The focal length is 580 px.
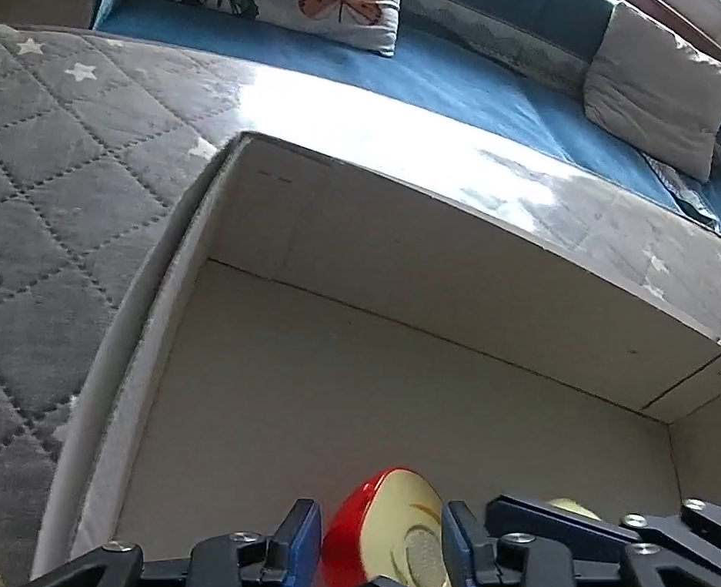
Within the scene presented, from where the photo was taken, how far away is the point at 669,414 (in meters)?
0.29

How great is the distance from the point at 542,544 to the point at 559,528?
0.229 feet

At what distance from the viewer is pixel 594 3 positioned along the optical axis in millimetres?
1606

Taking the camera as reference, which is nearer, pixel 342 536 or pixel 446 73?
pixel 342 536

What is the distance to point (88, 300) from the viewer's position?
8.45 inches

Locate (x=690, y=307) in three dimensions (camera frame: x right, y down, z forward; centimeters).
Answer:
(27.5, 0.4, 42.2)

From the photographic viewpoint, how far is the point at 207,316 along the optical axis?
0.22m

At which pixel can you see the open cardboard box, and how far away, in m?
(456, 366), 0.259 m

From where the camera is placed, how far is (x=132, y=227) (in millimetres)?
249

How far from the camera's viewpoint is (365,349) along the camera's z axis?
0.24 metres

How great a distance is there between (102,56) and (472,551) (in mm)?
367

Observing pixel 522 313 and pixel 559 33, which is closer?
pixel 522 313

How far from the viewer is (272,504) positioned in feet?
0.61

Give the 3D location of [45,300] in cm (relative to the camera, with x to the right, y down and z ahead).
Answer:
(-12.7, -0.1, 20.7)

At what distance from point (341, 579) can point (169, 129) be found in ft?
0.86

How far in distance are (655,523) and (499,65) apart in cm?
173.9

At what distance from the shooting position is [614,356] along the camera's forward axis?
264 millimetres

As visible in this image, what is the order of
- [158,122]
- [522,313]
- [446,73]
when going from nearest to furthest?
1. [522,313]
2. [158,122]
3. [446,73]
